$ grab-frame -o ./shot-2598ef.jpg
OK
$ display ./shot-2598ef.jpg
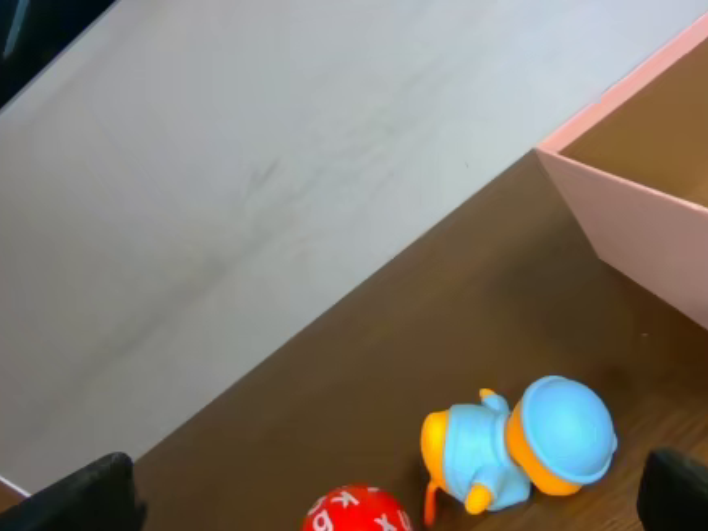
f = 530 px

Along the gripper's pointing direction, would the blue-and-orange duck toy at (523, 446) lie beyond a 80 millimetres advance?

Yes

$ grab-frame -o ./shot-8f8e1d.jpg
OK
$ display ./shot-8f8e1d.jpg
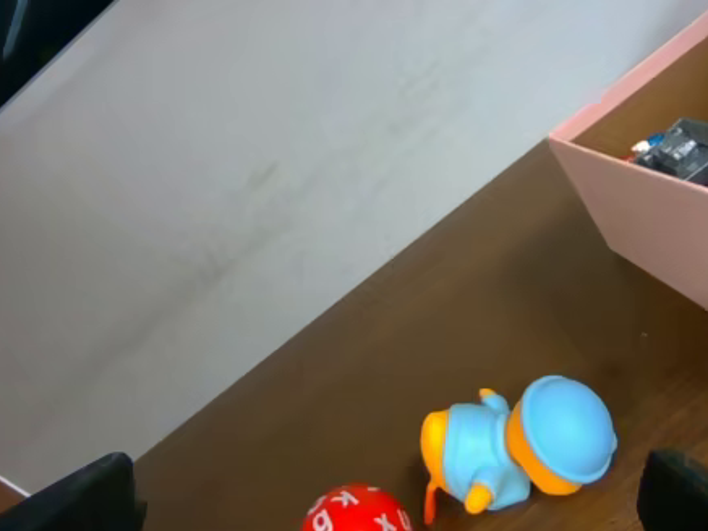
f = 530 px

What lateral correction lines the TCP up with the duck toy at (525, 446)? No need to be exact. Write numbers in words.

Sixty-five millimetres right

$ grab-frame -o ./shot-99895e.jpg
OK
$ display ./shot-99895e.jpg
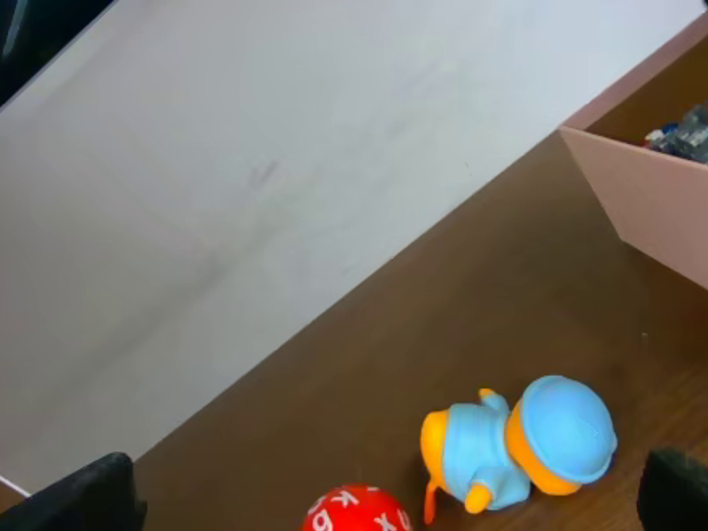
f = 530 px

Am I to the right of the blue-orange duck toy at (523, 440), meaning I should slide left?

No

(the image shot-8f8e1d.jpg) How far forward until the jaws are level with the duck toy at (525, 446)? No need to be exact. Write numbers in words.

One hundred twenty-nine millimetres

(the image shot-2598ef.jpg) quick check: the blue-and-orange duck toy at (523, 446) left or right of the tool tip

Right

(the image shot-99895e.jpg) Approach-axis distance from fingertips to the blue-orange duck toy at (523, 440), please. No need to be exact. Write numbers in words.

One hundred thirty-one millimetres

